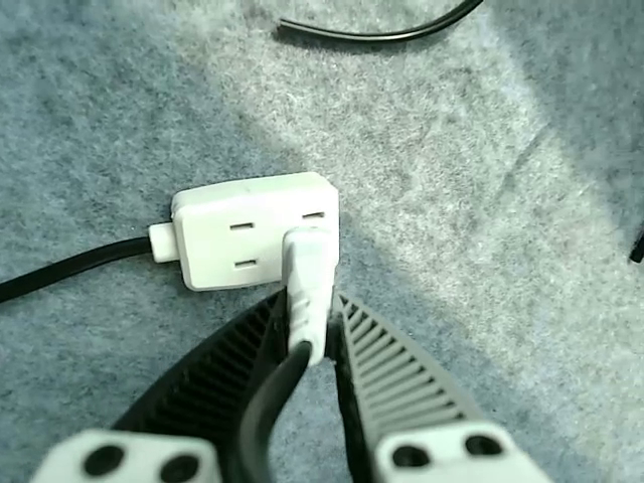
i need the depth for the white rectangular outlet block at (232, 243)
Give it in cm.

13.8 centimeters

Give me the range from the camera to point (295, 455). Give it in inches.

7.9 inches

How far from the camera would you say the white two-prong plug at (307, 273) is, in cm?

12.2 centimeters

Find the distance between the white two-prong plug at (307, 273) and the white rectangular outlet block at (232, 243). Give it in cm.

2.9 centimeters

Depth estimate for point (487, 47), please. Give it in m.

0.160 meters

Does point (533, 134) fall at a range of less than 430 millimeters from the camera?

Yes

